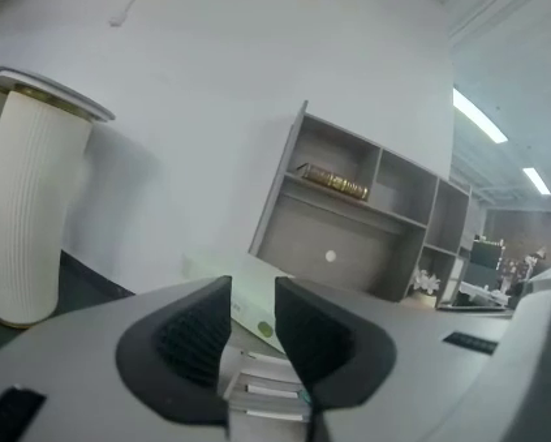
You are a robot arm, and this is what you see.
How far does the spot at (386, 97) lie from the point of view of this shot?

approx. 75.8 centimetres

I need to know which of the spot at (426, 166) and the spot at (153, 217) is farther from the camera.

the spot at (426, 166)

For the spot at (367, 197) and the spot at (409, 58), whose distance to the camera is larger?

the spot at (409, 58)

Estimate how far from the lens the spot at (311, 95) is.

approx. 71.6 centimetres

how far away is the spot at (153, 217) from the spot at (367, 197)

approx. 80.9 centimetres

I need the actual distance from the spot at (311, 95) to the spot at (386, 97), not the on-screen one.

approx. 38.1 centimetres

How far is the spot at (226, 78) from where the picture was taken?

approx. 66.1 centimetres

